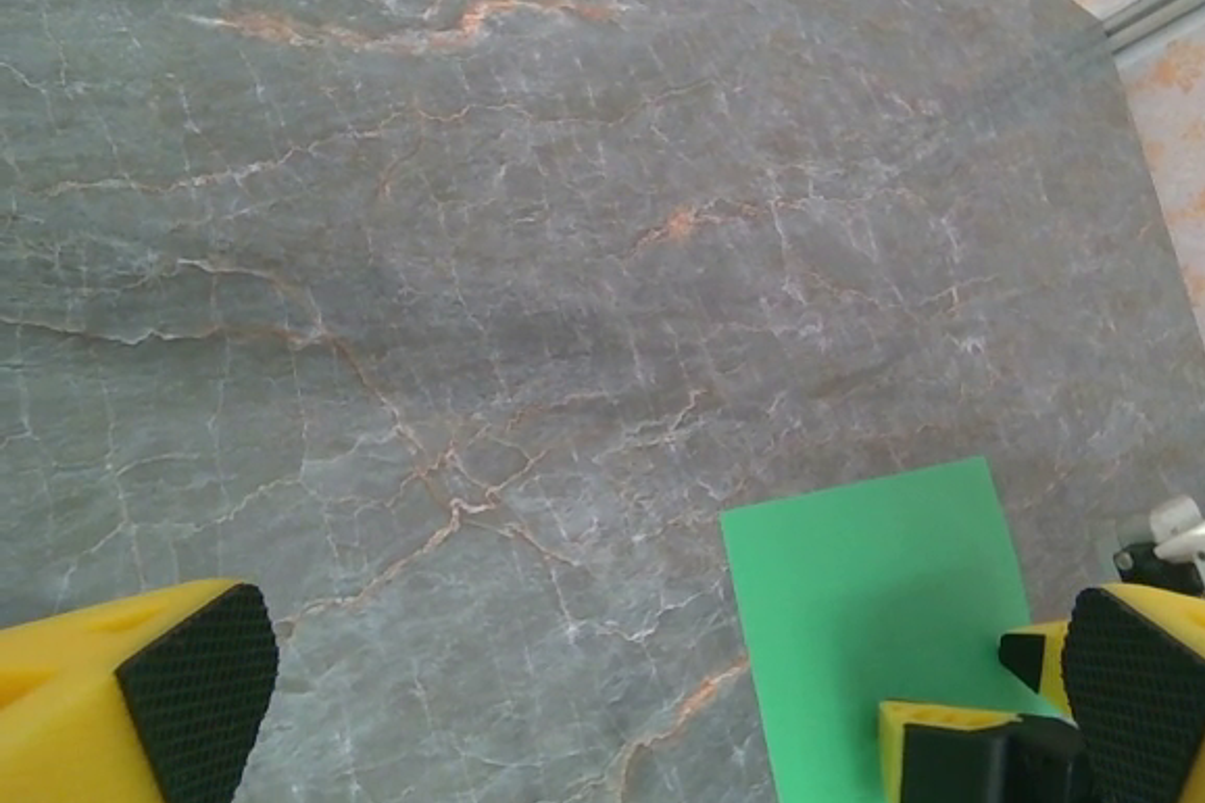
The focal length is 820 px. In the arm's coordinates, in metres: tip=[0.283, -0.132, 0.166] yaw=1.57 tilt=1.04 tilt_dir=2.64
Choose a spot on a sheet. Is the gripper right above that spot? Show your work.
Sheet: pixel (866, 595)
Where the gripper would land: (282, 648)
Offset right in the image ~ 0.226 m
Offset up in the image ~ 0.023 m
Image right, in the arm's axes = (cos(yaw), sin(yaw)) = (cos(1.57), sin(1.57)) = (0.001, 1.000)
Image up, in the arm's axes = (-sin(yaw), cos(yaw)) = (-1.000, 0.001)
Move = offset right * image right + offset up * image up = 0.226 * (0.001, 1.000) + 0.023 * (-1.000, 0.001) = (-0.023, 0.226) m
Goal = tip + move = (0.283, -0.132) + (-0.023, 0.226) = (0.260, 0.094) m
Length of the move = sqrt((-0.023)**2 + 0.226**2) = 0.227 m
Lined up (within 0.02 m)? 0.227 >= 0.02, so no
